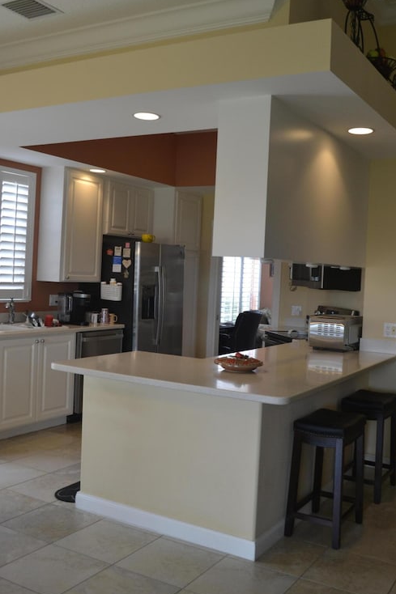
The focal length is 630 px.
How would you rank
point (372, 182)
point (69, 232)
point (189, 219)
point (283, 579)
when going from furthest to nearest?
1. point (189, 219)
2. point (69, 232)
3. point (372, 182)
4. point (283, 579)

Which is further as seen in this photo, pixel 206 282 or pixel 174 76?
pixel 206 282

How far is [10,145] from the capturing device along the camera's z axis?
4.81 m

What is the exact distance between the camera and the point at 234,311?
9.30 metres

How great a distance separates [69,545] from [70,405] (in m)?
2.48

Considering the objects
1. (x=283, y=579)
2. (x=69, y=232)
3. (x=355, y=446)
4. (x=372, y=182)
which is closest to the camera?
(x=283, y=579)

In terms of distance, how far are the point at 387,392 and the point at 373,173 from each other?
162 cm

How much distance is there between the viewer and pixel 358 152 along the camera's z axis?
14.4ft

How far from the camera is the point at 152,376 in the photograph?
320 centimetres

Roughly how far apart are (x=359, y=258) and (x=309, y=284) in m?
0.58

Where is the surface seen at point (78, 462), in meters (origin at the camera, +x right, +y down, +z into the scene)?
(-0.85, 1.17, 4.54)

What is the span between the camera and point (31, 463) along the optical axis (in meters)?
4.49

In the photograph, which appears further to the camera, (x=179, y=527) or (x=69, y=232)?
(x=69, y=232)

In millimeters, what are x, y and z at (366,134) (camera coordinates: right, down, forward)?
(1056, -1018, 3867)

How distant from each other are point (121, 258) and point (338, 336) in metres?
2.46

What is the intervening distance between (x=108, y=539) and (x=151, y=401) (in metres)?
0.72

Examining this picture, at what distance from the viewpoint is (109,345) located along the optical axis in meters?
5.91

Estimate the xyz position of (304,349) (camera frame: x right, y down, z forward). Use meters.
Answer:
(0.82, 0.40, 4.81)

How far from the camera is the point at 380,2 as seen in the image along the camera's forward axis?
14.0 feet

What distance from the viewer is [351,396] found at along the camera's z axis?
13.8ft

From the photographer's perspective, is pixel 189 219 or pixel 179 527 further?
pixel 189 219

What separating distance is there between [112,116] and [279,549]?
8.51 feet

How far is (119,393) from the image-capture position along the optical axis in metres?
3.58
